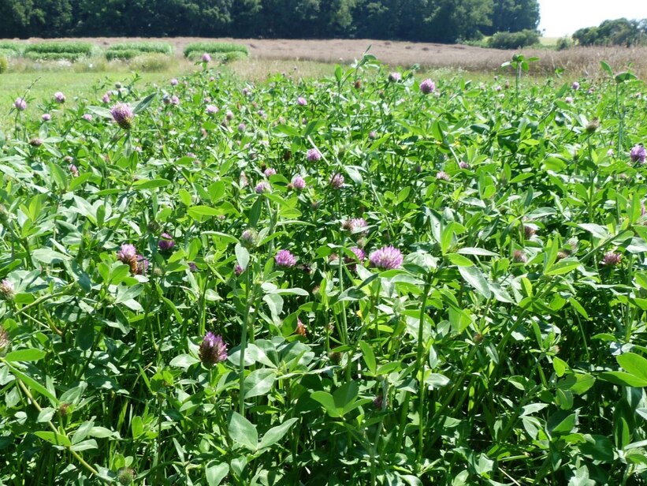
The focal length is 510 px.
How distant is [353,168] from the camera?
1331 millimetres

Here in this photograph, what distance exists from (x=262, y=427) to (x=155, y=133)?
1.99 meters

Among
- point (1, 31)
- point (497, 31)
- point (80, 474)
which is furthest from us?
point (497, 31)

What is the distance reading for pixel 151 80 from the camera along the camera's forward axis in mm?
8898

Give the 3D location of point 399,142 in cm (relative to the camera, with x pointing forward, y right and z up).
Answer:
(189, 27, 36)

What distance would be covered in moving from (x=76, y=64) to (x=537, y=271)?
60.6 feet

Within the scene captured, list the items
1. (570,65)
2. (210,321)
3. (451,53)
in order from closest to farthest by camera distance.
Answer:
(210,321), (570,65), (451,53)

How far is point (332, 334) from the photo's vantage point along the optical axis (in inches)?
48.5

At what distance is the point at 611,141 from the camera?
7.30 feet

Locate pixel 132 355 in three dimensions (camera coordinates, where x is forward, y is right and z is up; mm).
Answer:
(1038, -398, -234)

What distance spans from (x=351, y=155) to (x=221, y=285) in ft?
1.94

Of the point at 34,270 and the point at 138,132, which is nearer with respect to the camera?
the point at 34,270

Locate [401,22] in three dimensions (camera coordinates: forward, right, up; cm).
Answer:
(4997, 737, 2106)

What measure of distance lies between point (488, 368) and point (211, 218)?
2.67ft

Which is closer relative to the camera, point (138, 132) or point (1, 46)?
point (138, 132)

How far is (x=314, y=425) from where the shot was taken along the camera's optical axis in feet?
2.95

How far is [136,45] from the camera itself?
80.3 feet

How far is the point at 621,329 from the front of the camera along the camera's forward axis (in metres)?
1.02

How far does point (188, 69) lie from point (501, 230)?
11.4 meters

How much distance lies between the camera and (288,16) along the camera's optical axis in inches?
1845

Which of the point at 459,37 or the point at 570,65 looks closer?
the point at 570,65

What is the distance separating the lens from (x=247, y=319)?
880 mm

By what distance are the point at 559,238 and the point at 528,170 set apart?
749 millimetres
